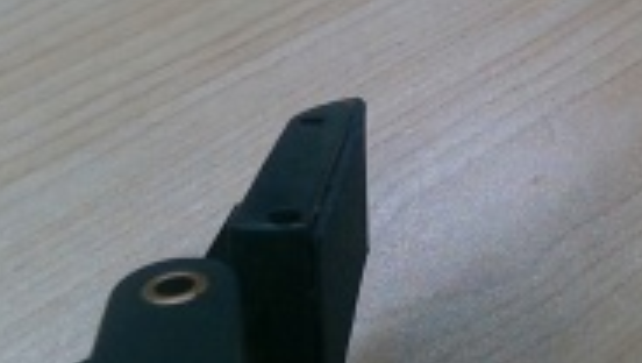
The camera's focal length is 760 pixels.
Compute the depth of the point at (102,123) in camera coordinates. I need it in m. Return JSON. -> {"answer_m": 0.149}
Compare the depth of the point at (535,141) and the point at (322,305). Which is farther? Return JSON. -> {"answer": "point at (535,141)"}
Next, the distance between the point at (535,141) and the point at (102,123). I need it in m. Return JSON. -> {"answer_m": 0.081}
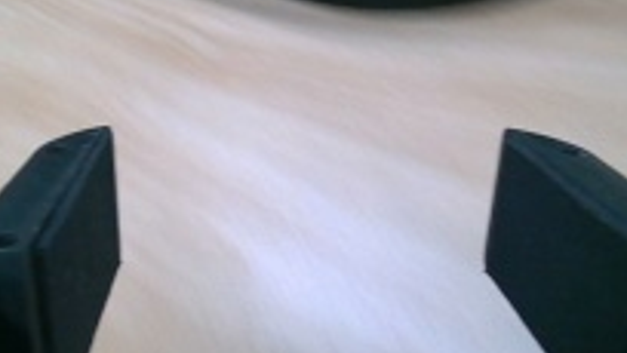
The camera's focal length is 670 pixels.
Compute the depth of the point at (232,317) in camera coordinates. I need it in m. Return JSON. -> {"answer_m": 0.149}
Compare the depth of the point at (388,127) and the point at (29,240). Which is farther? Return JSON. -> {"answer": "point at (388,127)"}
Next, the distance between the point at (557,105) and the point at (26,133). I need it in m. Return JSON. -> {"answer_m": 0.151}
